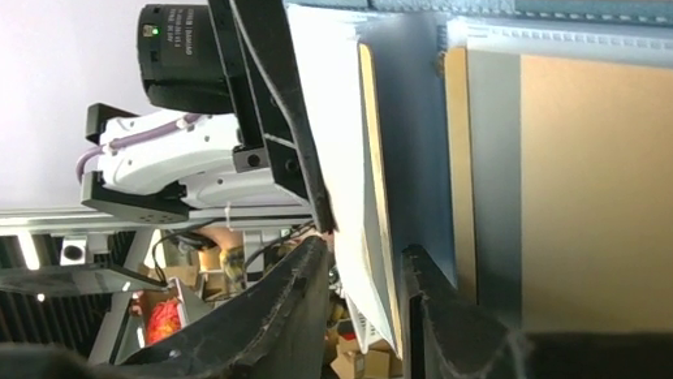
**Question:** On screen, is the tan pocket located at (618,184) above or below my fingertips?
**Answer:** above

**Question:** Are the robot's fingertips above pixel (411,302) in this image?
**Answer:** yes

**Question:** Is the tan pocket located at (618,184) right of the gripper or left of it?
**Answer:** right

